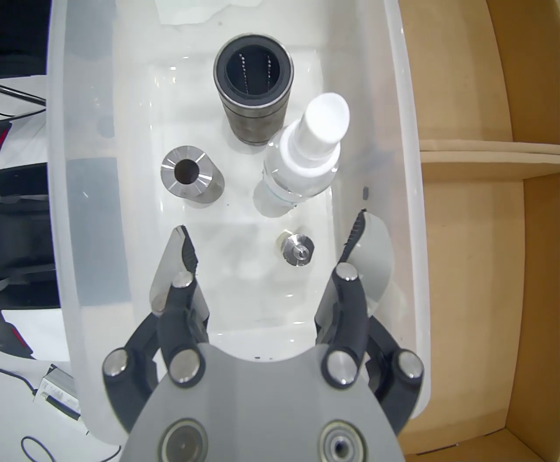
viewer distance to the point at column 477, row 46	8 inches.
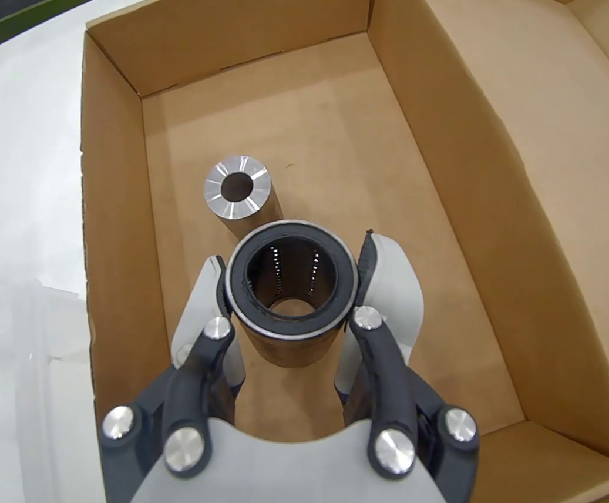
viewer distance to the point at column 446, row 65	6 inches.
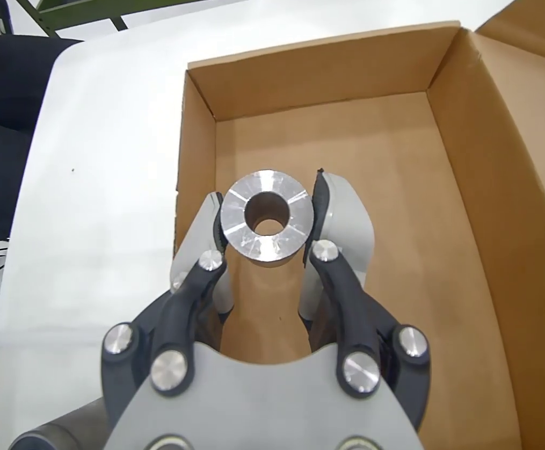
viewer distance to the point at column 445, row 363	7 inches.
